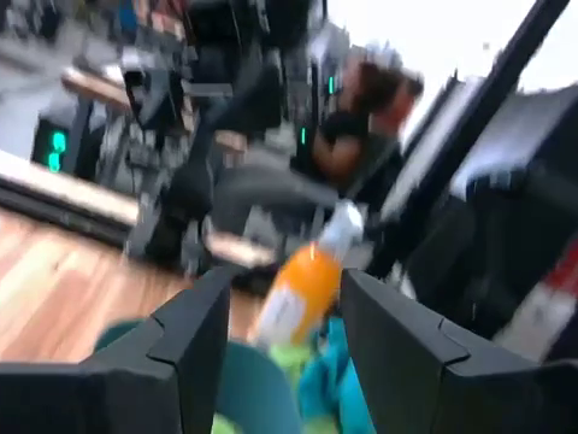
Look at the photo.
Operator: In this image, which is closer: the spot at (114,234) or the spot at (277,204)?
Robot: The spot at (114,234)
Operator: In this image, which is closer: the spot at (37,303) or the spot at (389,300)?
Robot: The spot at (389,300)
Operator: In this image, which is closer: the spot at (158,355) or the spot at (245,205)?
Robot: The spot at (158,355)
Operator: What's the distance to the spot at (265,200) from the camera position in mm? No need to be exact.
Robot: Around 1949 mm
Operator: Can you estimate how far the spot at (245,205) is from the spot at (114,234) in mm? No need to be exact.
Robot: Around 1321 mm
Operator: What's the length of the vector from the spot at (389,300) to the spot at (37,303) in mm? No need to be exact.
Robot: Around 516 mm
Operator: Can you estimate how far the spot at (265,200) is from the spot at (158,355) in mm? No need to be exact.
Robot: Around 1896 mm
